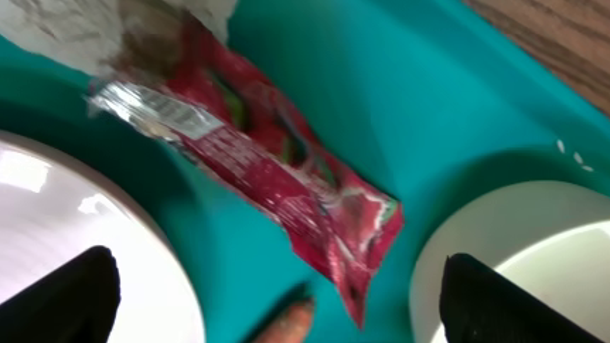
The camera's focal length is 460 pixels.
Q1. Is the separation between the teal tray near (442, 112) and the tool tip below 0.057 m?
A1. no

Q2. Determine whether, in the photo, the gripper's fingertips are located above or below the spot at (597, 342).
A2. above

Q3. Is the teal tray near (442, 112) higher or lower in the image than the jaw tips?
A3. higher

